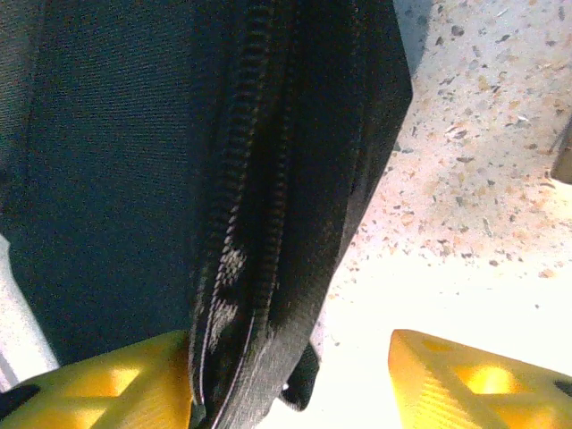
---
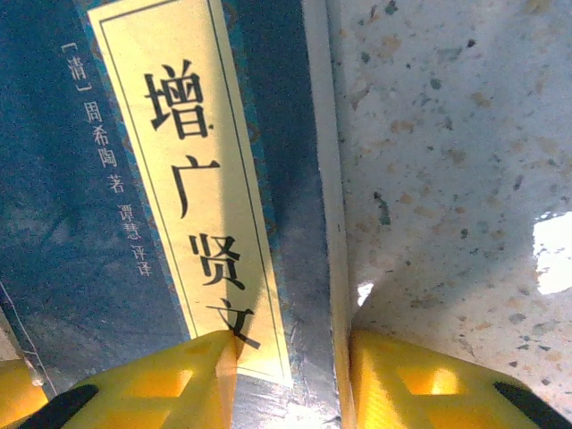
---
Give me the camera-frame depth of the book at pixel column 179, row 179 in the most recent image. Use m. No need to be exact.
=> 0.08 m
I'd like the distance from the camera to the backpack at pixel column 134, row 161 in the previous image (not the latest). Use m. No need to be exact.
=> 0.16 m
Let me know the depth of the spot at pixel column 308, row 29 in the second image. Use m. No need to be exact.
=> 0.06 m
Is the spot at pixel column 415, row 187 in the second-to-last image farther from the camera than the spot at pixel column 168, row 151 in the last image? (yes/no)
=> yes
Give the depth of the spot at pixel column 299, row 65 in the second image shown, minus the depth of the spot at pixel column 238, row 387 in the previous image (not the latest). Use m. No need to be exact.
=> -0.02 m
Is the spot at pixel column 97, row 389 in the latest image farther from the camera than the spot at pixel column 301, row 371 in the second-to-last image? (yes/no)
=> no
